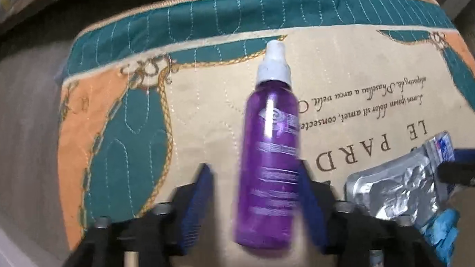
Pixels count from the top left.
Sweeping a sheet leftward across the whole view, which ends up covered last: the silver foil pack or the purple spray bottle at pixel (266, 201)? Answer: the purple spray bottle
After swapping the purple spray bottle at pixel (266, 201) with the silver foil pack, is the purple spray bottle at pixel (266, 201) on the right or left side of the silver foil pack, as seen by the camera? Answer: right
